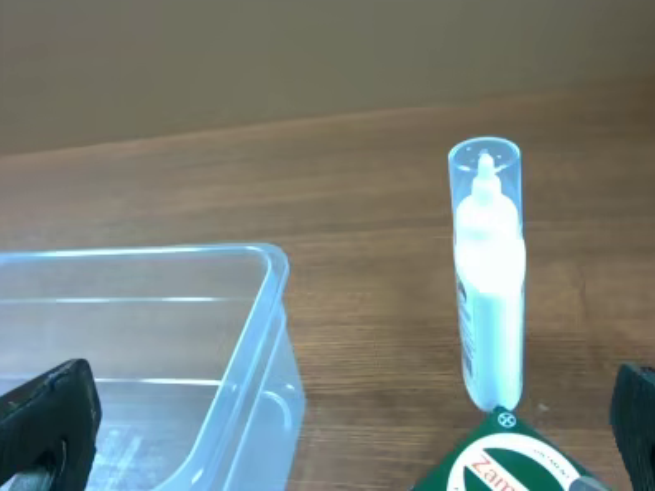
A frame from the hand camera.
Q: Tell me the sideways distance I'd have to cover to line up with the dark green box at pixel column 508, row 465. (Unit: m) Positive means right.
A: +0.057
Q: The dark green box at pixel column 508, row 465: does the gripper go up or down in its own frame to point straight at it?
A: down
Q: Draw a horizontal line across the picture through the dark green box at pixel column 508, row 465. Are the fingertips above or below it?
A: above
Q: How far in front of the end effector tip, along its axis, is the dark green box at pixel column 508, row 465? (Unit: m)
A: 0.082
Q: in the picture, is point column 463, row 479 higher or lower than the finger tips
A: lower
